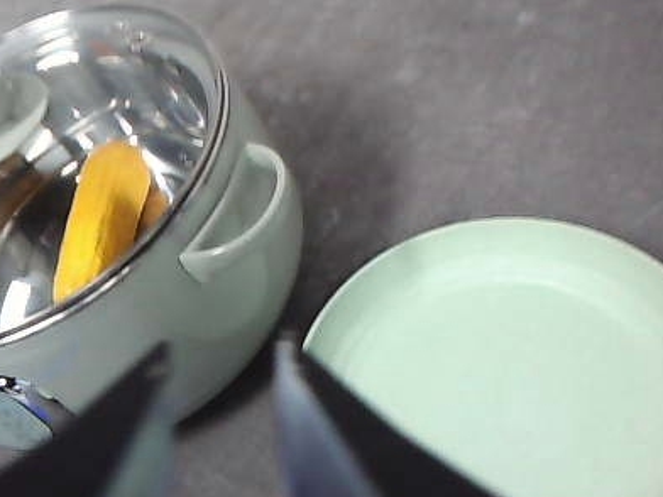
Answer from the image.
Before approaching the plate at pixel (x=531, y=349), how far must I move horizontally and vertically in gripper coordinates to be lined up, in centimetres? 15.1 cm right / 12.8 cm down.
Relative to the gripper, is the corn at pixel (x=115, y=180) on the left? Yep.
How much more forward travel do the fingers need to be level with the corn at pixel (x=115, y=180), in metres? 0.330 m.
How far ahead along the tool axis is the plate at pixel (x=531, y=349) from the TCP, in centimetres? 21.4 cm.
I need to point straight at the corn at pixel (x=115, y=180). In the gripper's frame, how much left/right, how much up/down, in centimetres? 6.8 cm left / 7.9 cm down.
